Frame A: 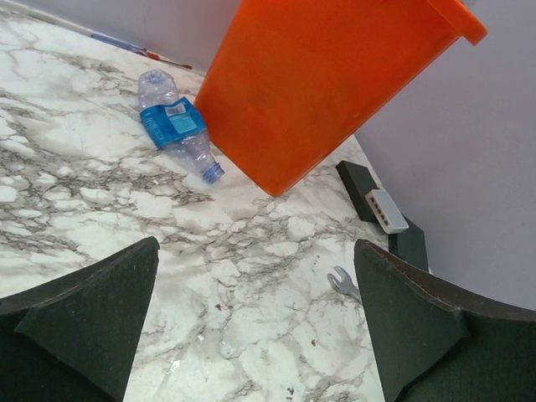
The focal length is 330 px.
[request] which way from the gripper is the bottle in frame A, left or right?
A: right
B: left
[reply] B
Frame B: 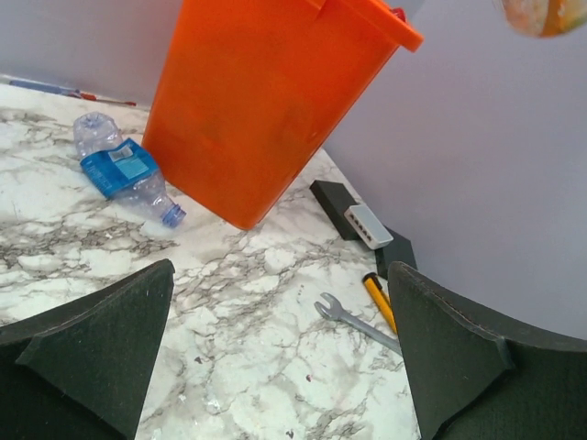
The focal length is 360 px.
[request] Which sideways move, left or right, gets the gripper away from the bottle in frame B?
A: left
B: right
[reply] B
